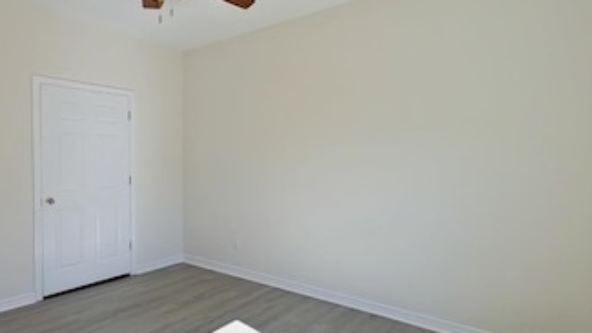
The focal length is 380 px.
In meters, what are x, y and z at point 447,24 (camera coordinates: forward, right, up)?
(2.65, 1.08, 1.01)

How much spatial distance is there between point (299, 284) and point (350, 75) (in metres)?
1.96

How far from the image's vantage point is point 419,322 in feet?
9.24

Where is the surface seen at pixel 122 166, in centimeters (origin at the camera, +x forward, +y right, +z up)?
(416, -183, 0)

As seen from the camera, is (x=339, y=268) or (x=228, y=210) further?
(x=228, y=210)

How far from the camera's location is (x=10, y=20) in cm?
327

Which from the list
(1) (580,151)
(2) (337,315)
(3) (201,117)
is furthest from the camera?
(3) (201,117)

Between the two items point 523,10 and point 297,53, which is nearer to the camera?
point 523,10

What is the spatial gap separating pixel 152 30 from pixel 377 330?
355cm

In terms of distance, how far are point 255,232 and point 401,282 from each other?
161 centimetres

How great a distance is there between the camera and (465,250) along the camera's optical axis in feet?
8.57

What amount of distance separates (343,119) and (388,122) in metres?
0.43

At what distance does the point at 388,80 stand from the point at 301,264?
1835 mm

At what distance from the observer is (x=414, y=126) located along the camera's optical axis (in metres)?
2.82

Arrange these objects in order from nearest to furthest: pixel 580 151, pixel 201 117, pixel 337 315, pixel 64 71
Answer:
pixel 580 151 → pixel 337 315 → pixel 64 71 → pixel 201 117

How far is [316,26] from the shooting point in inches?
134

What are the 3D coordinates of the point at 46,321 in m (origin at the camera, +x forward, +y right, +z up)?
(3.05, -1.92, -1.20)

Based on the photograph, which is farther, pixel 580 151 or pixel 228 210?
pixel 228 210

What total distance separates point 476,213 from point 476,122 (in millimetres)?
622

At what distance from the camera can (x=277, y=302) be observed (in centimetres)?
335

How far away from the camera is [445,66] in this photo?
2.67 meters

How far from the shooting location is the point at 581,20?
7.06 ft

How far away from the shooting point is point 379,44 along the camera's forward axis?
118 inches
